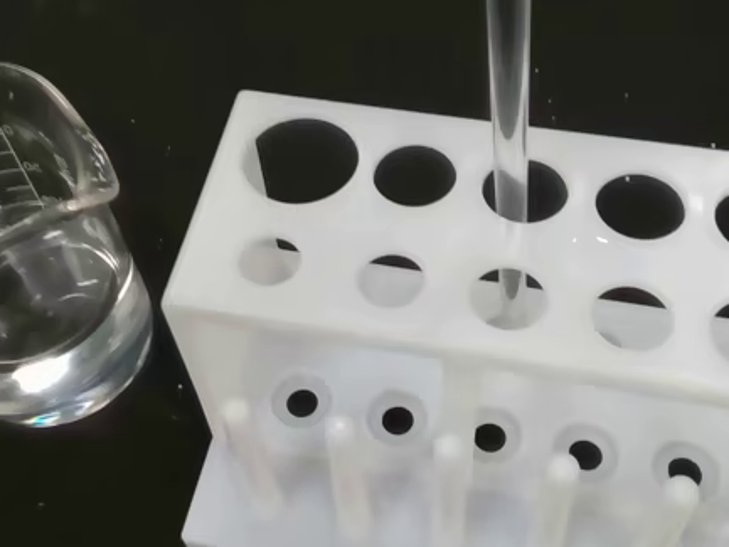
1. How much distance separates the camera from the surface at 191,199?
That's 37.7 centimetres.
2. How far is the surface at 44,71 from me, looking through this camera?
Estimated at 41.5 centimetres.
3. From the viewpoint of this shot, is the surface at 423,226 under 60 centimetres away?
Yes.
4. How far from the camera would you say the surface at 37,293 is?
Approximately 30.9 centimetres.
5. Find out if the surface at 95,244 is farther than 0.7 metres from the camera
No.
